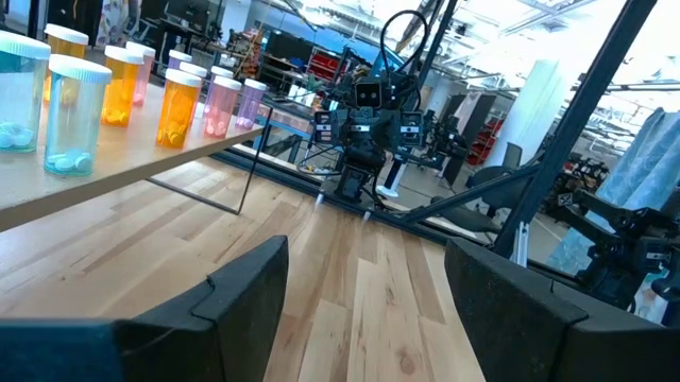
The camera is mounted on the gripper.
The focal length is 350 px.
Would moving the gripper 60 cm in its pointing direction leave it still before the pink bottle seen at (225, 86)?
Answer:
nope
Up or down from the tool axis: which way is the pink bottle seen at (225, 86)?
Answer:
You'd move up.
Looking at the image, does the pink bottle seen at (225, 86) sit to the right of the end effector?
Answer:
nope
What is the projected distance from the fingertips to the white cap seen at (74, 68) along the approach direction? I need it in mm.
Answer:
93 mm along the approach axis.
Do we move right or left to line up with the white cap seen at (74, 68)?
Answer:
My answer: left.
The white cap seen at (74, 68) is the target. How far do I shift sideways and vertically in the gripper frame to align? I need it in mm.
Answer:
It's 151 mm to the left and 56 mm up.
